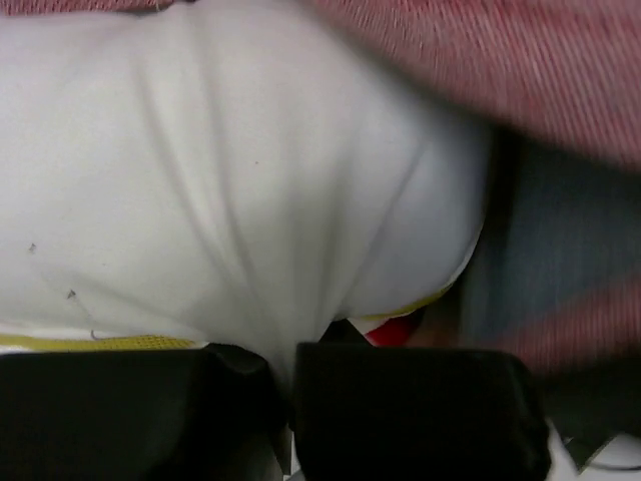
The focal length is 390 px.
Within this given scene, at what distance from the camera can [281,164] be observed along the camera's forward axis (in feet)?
0.259

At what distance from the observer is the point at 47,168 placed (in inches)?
3.02

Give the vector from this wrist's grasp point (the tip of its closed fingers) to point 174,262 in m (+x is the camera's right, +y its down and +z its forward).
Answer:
(-0.023, -0.013, -0.071)

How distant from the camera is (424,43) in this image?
0.244 ft

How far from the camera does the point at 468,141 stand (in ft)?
0.291

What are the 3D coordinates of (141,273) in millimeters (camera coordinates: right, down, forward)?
(-36, 6, 78)

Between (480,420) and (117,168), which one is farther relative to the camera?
(117,168)

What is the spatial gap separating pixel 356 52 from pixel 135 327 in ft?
0.241

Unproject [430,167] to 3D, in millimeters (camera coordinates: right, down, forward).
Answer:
(24, -17, 87)

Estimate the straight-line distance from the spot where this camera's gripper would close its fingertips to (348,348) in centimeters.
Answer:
11.4

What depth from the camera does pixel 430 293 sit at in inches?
3.93

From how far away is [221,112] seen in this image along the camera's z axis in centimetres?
7.7

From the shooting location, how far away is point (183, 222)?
0.078 metres

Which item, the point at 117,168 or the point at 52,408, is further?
the point at 117,168

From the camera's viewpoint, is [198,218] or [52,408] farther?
[198,218]

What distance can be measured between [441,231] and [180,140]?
0.060 m

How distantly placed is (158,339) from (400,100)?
0.072 meters

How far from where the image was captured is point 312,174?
81 millimetres

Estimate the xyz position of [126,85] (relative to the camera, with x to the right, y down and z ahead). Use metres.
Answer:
(-0.038, -0.031, 0.077)

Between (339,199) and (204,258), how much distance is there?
3.0cm

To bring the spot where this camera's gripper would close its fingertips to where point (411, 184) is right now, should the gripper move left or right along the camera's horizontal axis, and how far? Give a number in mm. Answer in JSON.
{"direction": "right", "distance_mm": 26}

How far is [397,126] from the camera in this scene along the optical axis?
84mm

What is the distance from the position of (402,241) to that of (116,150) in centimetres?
6.3
